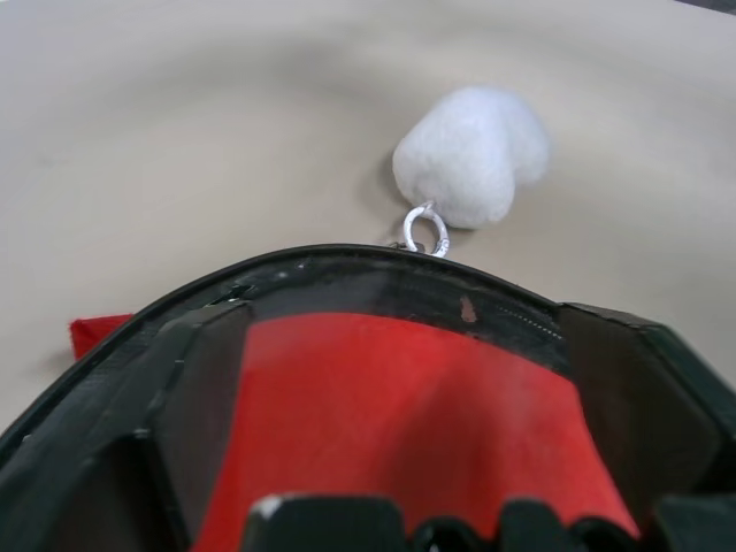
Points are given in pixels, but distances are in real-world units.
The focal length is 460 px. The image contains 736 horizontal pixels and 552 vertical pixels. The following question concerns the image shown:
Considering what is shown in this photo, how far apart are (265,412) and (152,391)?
4.1 centimetres

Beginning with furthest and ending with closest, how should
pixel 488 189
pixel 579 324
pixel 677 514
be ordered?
1. pixel 488 189
2. pixel 579 324
3. pixel 677 514

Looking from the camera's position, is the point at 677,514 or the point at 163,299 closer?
the point at 677,514

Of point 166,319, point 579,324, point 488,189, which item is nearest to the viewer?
point 579,324

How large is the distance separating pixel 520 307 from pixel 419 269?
32mm

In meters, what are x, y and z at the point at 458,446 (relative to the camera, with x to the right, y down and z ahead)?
(0.021, 0.039, 0.106)

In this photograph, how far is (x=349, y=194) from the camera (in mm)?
194

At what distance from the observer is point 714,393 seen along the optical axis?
0.064 m

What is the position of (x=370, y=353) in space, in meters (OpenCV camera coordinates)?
(0.001, 0.019, 0.117)

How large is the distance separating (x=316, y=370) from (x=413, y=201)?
0.330 ft

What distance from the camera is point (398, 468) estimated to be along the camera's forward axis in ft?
0.334

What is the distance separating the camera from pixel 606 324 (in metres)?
0.083

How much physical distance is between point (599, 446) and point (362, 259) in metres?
0.083

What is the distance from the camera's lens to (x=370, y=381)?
0.113 m

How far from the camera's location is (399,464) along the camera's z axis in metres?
0.102

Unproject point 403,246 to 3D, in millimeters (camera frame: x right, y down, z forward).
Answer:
(13, -12, 175)

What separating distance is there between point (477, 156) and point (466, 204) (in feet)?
0.059

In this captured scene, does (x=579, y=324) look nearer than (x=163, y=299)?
Yes

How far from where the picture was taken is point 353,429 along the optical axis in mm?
105

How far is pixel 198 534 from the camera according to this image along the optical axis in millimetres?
68

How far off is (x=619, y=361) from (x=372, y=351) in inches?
2.27

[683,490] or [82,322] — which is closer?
[683,490]

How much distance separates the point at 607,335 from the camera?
0.082m
